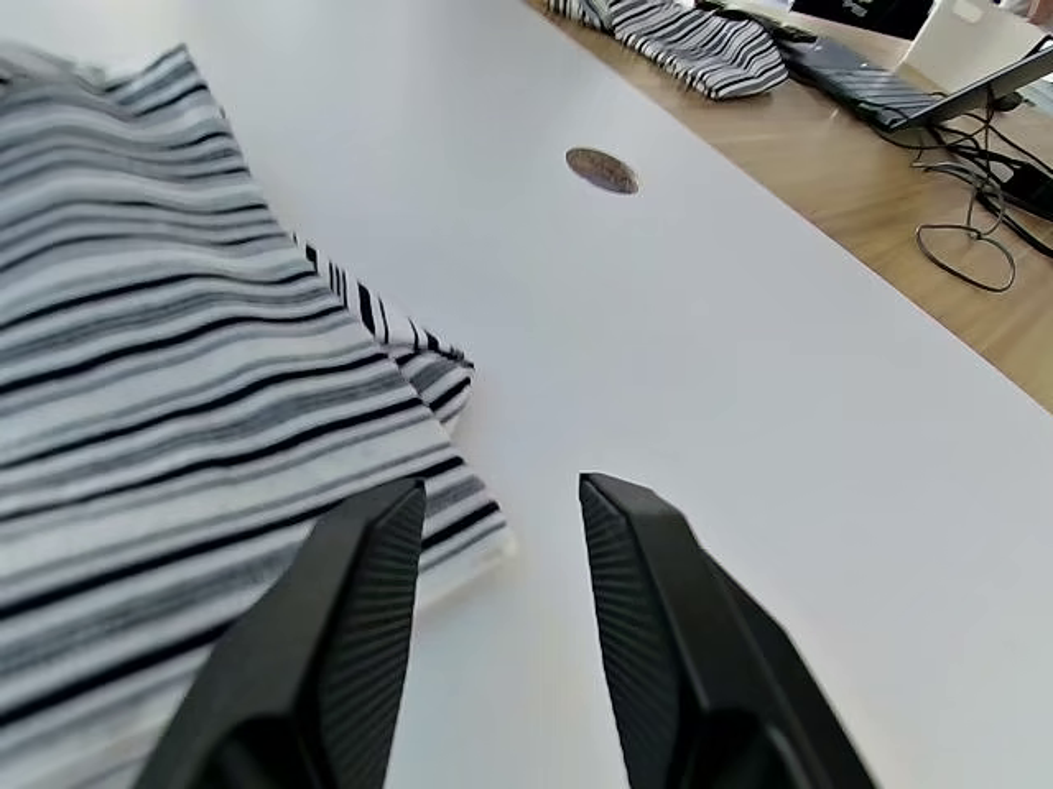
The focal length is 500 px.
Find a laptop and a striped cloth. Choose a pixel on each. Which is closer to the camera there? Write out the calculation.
Laptop: at (820, 64), depth ≈ 58.2 cm
Striped cloth: at (726, 58), depth ≈ 52.2 cm
Depths: 52.2 < 58.2
Closer to the camera: striped cloth
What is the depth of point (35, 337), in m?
0.131
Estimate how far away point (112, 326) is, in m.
0.139
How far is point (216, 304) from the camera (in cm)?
15.2
